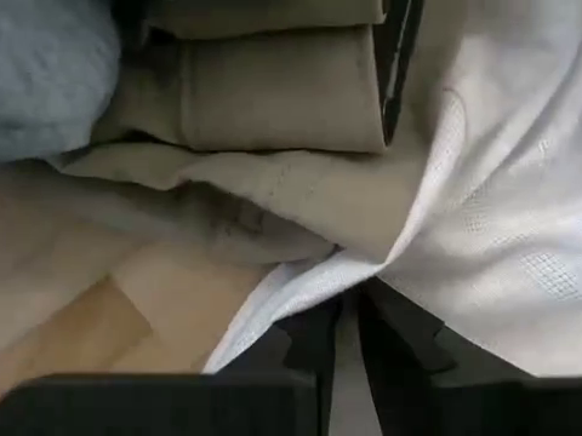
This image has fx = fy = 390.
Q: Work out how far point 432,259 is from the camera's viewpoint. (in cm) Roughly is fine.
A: About 11 centimeters.
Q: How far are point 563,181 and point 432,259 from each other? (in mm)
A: About 45 millimeters.
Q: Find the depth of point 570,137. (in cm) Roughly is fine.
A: About 11 centimeters.
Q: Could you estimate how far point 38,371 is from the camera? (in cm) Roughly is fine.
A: About 10 centimeters.
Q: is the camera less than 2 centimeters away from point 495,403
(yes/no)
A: No.
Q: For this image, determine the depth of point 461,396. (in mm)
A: About 46 millimeters.
